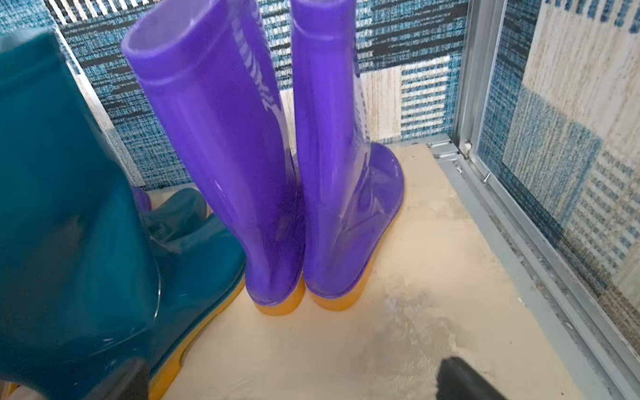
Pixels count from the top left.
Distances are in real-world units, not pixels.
From pixel (457, 242) to pixel (189, 50) it is 0.34m.
From pixel (382, 289) to pixel (371, 199) it is 0.09m.
From pixel (596, 383) to pixel (274, 398) it is 0.27m.
The depth of pixel (371, 199) exceeds that of pixel (189, 50) by 0.19m.
Between pixel (457, 242) and pixel (274, 398), the nearer to the camera turns out to be pixel (274, 398).
Of pixel (596, 383) and pixel (257, 232), the camera is closer to pixel (257, 232).
From the lens, pixel (382, 289) is about 0.34m away.
